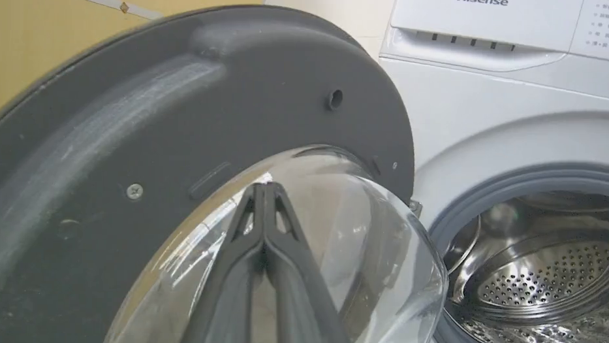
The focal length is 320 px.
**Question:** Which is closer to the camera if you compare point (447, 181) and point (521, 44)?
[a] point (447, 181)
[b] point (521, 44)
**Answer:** b

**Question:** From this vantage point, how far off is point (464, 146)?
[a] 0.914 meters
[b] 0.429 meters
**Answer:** b

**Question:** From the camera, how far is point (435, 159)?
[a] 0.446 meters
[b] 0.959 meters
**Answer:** a

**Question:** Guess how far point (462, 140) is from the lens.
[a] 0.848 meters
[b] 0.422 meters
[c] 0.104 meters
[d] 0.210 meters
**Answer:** b

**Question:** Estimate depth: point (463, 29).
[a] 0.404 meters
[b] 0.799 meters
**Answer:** a

